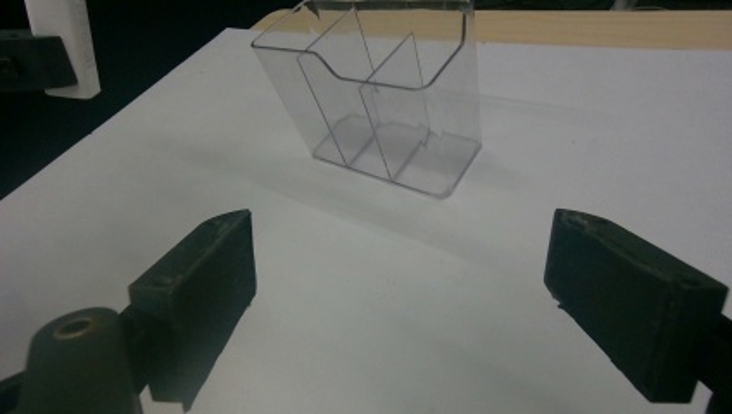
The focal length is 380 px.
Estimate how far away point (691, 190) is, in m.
0.202
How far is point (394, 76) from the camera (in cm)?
22.6
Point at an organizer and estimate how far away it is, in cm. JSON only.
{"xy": [375, 76], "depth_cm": 21.2}
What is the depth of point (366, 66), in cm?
26.5
